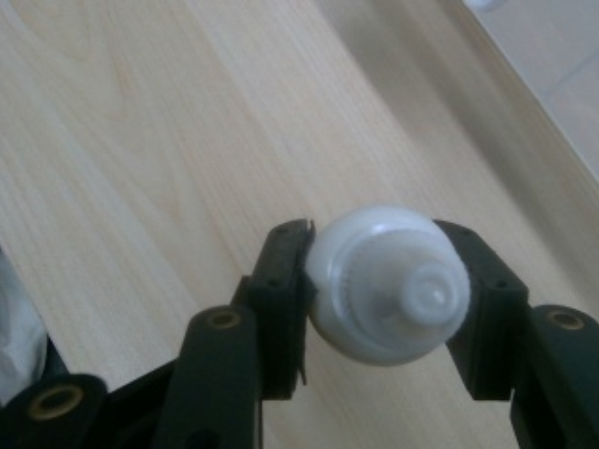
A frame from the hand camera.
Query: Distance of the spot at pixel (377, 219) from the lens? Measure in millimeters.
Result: about 81 mm
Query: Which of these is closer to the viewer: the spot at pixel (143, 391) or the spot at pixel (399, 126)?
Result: the spot at pixel (143, 391)
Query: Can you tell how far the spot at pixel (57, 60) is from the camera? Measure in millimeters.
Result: about 172 mm
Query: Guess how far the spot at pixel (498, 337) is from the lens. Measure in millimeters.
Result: about 72 mm
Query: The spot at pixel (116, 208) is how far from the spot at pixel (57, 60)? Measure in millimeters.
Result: about 66 mm
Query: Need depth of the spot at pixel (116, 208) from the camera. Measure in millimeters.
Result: about 164 mm
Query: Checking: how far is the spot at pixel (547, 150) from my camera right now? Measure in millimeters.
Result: about 164 mm
